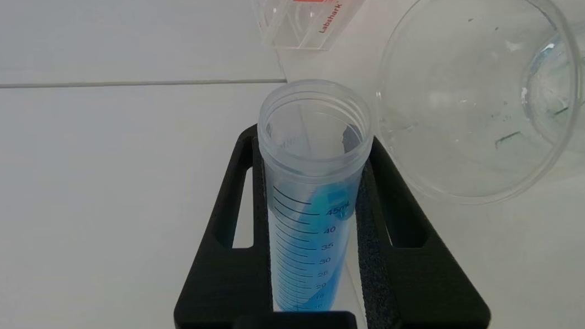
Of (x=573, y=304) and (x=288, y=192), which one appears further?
(x=573, y=304)

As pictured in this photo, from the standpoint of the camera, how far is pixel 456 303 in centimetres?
6.7

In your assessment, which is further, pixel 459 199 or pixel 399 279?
pixel 459 199

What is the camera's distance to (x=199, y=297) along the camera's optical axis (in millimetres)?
70

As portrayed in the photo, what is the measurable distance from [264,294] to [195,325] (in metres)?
0.014

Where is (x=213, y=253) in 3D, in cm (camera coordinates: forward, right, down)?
(7.9, -1.7, 2.0)

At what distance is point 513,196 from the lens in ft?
0.766

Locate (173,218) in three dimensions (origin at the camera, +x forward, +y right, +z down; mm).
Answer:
(340, -114, 52)

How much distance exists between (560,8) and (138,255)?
349 mm

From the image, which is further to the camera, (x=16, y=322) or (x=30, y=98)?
(x=30, y=98)

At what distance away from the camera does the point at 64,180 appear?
31.7cm

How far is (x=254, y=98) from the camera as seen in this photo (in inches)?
17.05

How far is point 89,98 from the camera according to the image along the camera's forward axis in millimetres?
355

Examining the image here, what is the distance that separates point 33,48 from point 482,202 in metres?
0.435

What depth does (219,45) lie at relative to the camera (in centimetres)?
44.2

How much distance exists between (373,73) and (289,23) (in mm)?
90

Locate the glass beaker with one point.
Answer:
(473, 87)

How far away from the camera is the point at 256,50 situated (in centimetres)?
46.3
